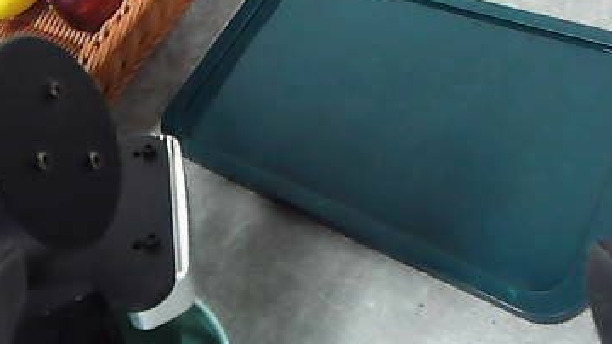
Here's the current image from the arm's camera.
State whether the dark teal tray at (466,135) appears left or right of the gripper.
right
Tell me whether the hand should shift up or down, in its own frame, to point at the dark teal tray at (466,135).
down
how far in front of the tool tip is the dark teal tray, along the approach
270 mm
